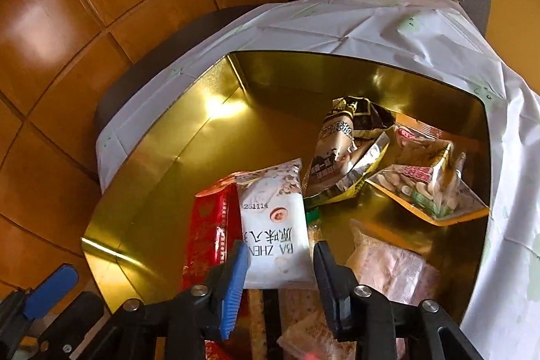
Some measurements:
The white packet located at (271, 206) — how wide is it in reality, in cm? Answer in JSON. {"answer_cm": 3.7}
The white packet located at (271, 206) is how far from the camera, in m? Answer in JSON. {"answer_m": 0.141}
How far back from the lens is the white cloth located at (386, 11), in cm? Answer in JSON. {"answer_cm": 28.1}
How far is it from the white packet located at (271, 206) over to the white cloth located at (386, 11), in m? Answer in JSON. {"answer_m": 0.392}
